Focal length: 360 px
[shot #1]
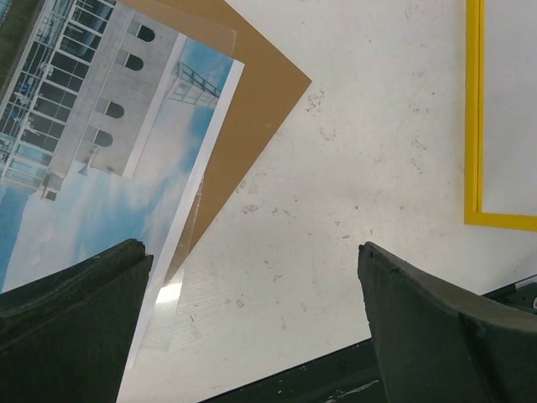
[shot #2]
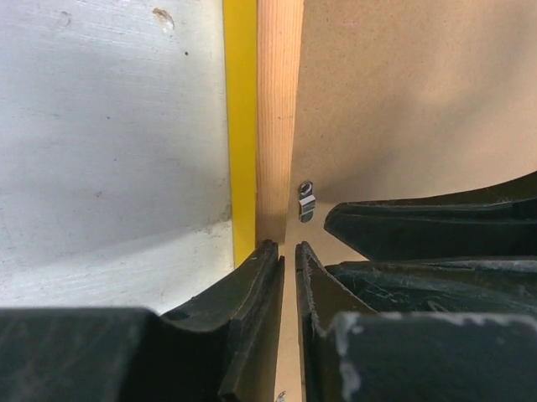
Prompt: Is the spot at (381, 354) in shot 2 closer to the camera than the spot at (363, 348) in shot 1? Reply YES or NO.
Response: YES

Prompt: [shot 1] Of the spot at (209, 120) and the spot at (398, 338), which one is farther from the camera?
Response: the spot at (209, 120)

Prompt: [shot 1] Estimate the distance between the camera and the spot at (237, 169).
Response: about 46.1 centimeters

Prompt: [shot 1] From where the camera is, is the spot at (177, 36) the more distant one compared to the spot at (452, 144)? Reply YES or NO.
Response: NO

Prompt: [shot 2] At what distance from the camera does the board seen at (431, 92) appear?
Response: about 16.9 centimeters

